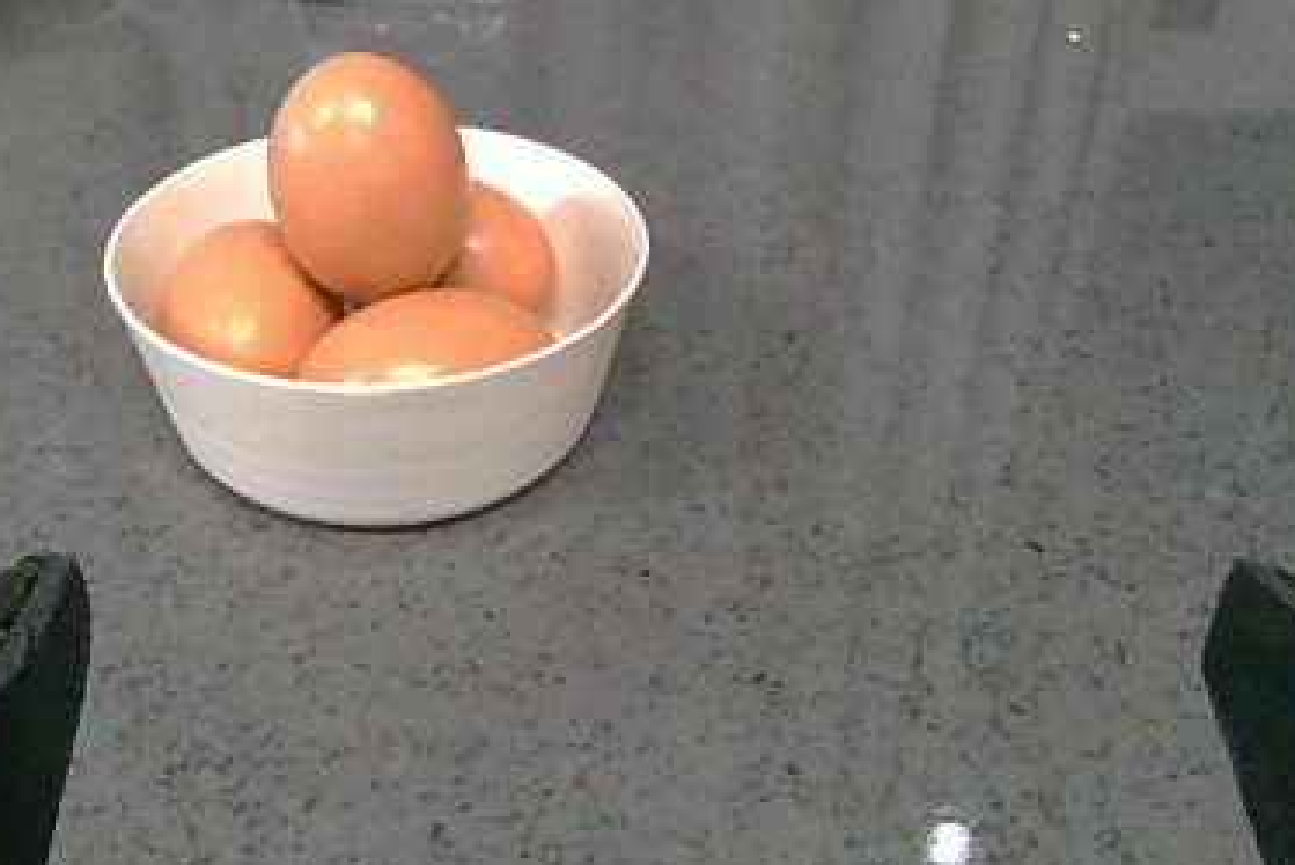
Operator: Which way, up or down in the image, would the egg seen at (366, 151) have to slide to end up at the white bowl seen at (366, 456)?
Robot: down
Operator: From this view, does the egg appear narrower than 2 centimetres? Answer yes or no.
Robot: no
